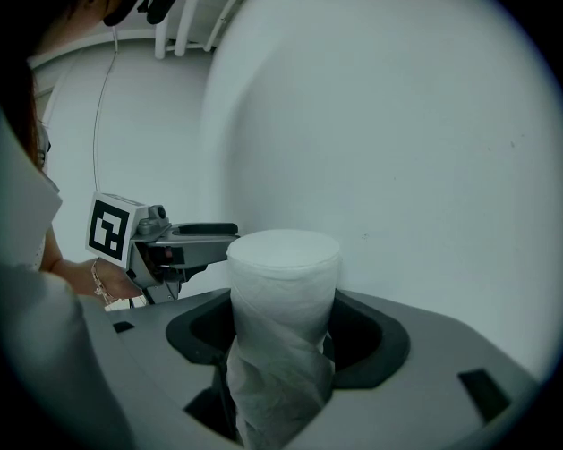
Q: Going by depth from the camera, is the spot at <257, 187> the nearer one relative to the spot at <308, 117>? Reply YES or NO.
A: NO.
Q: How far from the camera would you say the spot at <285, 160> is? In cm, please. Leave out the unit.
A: 12.7
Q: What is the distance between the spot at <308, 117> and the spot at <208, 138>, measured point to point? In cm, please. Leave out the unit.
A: 54.5
